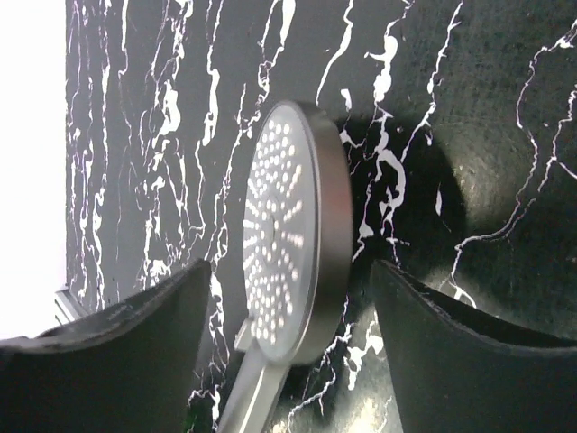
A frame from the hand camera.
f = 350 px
Question: Seen from the camera, which is farther off, the spot at (480, 311) or the spot at (221, 217)?
Answer: spot at (221, 217)

Question: distance from camera to the spot at (96, 80) in meters? Digits only.
Answer: 0.365

Question: From where this photo was taken, how far away is the spot at (317, 228) in meters? Digits only.
Answer: 0.121

Question: what depth is the spot at (243, 175) at
Give it in meters. Digits only.
Answer: 0.235

